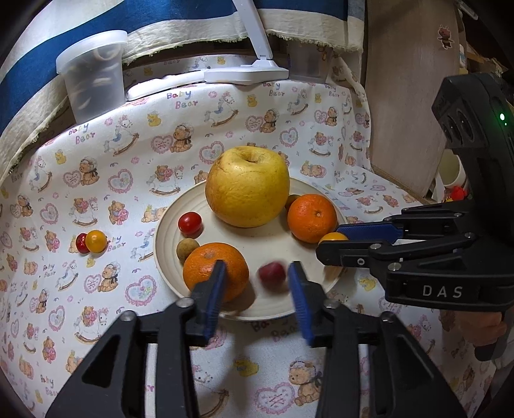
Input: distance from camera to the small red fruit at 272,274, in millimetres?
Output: Depth: 148 mm.
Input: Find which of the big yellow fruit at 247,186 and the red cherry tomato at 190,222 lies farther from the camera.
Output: The red cherry tomato, it's more distant.
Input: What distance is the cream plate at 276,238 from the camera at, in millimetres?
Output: The depth is 204 mm.
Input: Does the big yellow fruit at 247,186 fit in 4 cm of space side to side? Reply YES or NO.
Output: NO
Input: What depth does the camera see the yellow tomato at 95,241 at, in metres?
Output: It's about 0.179 m away.
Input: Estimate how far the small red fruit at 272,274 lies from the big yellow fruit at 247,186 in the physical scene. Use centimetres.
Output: It's about 7.7 cm.
